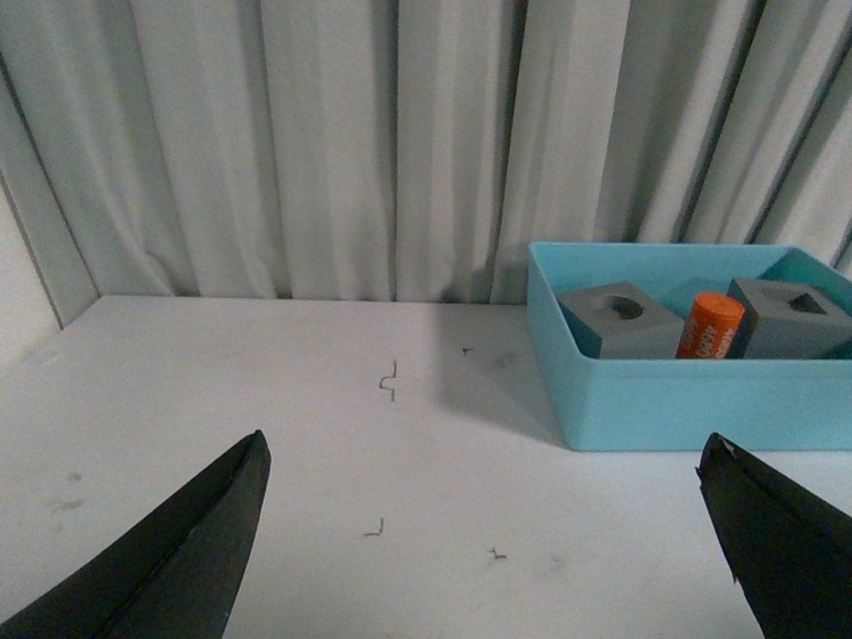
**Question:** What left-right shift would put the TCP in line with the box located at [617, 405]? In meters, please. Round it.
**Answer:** 0.15 m right.

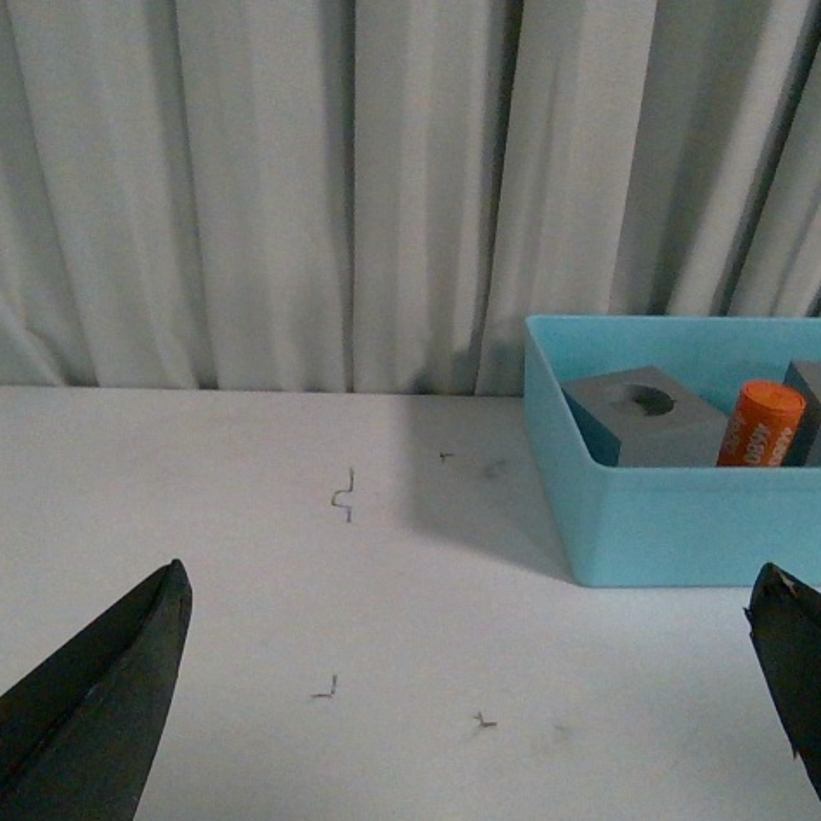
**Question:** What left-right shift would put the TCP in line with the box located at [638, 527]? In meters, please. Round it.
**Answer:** 0.15 m right.

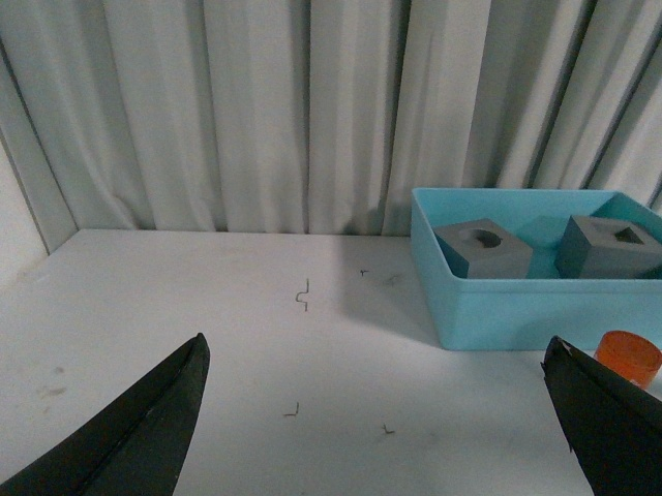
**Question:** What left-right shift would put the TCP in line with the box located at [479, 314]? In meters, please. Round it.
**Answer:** 0.15 m right.

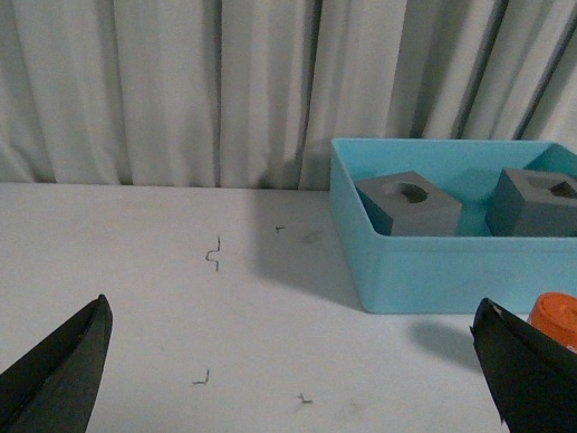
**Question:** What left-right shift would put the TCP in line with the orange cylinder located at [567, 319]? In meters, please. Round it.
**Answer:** 0.25 m right.

